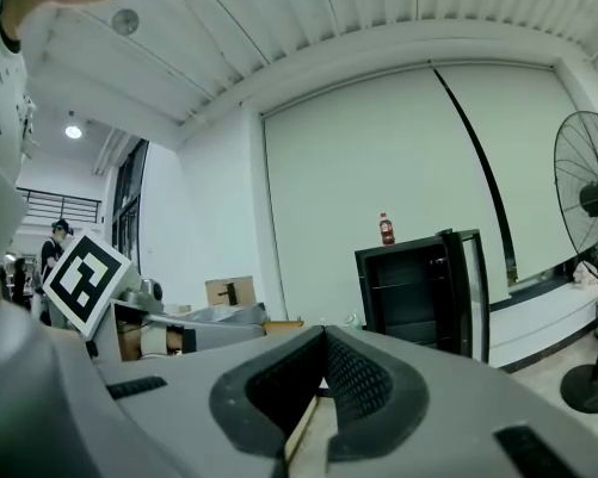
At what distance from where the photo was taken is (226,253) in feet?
5.018

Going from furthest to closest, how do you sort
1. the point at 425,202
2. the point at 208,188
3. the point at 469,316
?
1. the point at 208,188
2. the point at 425,202
3. the point at 469,316

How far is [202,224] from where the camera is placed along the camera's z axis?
1708 millimetres

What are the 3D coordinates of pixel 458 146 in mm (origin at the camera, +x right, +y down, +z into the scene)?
(1162, -708, 940)

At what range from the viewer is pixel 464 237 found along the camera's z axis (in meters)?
0.508

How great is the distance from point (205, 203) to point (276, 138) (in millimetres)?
935

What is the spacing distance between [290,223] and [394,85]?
5.126ft

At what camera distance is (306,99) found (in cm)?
153.4

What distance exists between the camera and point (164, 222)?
2.090 meters

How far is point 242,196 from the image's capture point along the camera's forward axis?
1.491 m

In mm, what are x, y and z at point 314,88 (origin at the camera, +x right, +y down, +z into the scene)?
(111, -1475, 1466)

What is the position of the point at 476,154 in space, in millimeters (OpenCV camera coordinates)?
(1283, -642, 876)

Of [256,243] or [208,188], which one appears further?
[208,188]

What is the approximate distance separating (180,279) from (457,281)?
7.670 ft

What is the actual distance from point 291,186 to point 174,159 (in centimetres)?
185.9

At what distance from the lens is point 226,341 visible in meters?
0.142

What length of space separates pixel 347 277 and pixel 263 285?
634mm

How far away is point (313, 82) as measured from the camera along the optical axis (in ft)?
4.605

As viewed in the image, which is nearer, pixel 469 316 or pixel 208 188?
pixel 469 316

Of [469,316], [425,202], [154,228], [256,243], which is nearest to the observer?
[469,316]

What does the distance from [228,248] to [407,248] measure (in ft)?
4.481

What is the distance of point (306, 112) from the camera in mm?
1527

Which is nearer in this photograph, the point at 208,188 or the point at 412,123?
the point at 412,123
